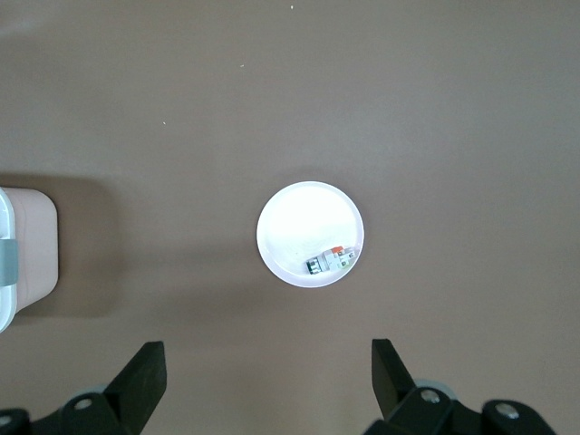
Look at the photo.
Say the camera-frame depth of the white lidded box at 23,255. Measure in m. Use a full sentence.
The white lidded box at 23,255 sits 0.523 m from the camera.
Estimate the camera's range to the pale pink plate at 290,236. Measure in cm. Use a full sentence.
The pale pink plate at 290,236 has a depth from the camera of 62.3 cm.
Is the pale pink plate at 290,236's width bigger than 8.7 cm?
Yes.
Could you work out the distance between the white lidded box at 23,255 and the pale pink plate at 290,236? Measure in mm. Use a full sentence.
The segment joining the white lidded box at 23,255 and the pale pink plate at 290,236 has a length of 415 mm.
